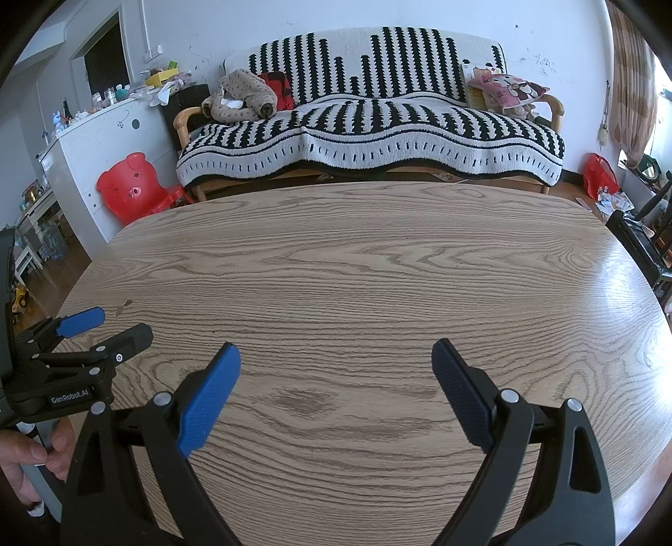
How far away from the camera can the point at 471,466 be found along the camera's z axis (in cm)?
13.3

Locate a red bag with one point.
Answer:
(600, 177)

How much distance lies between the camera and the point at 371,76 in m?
1.013

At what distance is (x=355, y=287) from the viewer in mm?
274

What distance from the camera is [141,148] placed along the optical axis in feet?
3.414

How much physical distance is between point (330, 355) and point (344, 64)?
1.404 m

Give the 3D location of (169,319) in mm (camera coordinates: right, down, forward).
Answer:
(-209, 55, 268)

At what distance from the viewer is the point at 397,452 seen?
0.506ft

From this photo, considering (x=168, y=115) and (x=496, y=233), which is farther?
(x=168, y=115)

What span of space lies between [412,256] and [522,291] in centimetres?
14.2

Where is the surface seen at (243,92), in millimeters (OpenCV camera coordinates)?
(-463, -904, 971)

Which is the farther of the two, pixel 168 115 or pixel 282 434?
pixel 168 115

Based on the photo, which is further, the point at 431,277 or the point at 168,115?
the point at 168,115

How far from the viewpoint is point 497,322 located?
21.8 centimetres

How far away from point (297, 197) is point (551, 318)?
421 mm

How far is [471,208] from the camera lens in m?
0.359

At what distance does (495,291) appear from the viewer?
0.244m

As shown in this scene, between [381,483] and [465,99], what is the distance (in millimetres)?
1490
